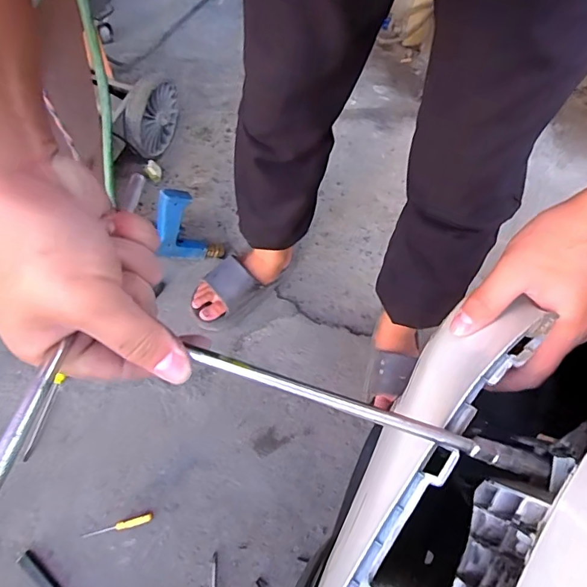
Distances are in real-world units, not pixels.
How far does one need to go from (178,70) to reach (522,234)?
130.0 centimetres

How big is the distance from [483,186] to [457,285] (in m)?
0.210

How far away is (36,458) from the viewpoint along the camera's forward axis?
85.1 cm

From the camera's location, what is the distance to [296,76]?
57.8 cm

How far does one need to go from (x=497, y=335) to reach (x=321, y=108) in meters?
0.442

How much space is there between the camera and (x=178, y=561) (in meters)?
0.768

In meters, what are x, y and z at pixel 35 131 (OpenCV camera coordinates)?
(-0.117, -0.073, 0.206)

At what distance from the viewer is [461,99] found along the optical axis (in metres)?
0.530

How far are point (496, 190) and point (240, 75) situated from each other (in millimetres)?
1014

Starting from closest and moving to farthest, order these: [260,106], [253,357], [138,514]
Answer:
[260,106] < [138,514] < [253,357]

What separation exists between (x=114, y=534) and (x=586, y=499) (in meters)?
0.800

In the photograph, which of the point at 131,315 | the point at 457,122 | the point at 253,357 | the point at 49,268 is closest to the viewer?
the point at 49,268

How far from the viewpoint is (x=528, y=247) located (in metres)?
0.298

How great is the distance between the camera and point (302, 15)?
0.527 metres

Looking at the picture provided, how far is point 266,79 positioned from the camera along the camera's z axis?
23.34 inches

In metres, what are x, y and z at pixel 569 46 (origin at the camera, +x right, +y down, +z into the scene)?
(0.265, -0.238, 0.438)

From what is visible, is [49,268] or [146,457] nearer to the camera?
[49,268]

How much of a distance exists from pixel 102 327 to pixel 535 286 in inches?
10.40

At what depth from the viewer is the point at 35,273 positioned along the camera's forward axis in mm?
184

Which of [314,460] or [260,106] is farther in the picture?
[314,460]

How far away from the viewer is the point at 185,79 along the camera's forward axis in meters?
1.317

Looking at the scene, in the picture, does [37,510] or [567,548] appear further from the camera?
[37,510]

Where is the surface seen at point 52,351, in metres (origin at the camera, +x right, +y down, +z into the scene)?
(-0.115, 0.027, 0.216)
